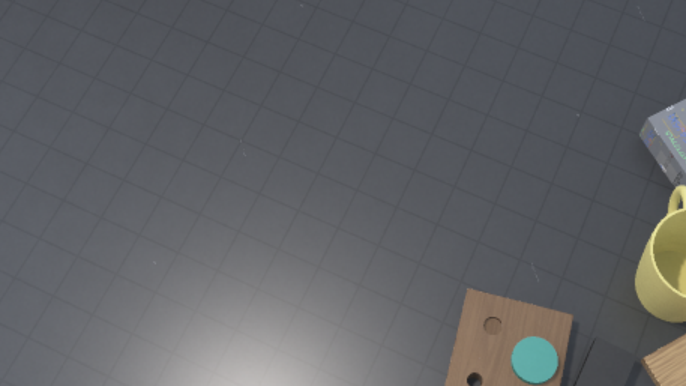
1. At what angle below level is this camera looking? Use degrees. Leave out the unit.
69
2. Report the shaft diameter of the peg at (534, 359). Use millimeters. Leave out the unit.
45
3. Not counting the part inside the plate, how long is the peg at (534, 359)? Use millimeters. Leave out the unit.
11
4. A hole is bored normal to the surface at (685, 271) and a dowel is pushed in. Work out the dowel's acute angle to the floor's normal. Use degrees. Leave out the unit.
0
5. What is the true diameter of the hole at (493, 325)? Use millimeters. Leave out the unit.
19
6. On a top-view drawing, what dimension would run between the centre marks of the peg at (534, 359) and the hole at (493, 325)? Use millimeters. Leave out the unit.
52
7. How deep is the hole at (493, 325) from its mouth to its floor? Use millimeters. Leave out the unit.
6
